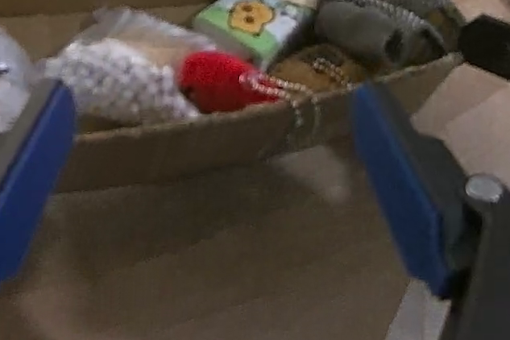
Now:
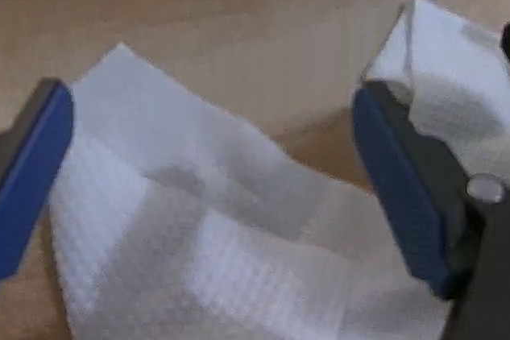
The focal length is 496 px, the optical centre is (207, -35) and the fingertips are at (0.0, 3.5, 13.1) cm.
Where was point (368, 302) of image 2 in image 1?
out of view
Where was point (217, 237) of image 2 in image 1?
out of view
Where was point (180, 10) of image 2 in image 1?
[192, 304]
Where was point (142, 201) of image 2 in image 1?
out of view
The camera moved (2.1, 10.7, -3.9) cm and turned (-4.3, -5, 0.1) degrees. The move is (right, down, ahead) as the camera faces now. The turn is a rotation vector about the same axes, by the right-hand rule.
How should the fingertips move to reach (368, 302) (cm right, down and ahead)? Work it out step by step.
Same point in image 1: out of view, so can't triangulate
Estimated depth ≈ 12.2 cm
Right of the camera ≈ 5.0 cm
Down from the camera ≈ 10.5 cm
From the fingertips = (right, down, depth) - fingertips = (5.0, 10.5, 12.2) - (0.0, 3.5, 13.1) = (5.0, 7.0, -0.9) cm
If I closed now, would that point be between the fingertips? no
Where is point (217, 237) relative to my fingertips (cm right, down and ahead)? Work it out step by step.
Same point in image 1: out of view, so can't triangulate
Estimated depth ≈ 13.8 cm
Right of the camera ≈ 0.3 cm
Down from the camera ≈ 8.5 cm
From the fingertips = (right, down, depth) - fingertips = (0.3, 8.5, 13.8) - (0.0, 3.5, 13.1) = (0.3, 5.0, 0.7) cm
If I closed now, would that point be between the fingertips? no
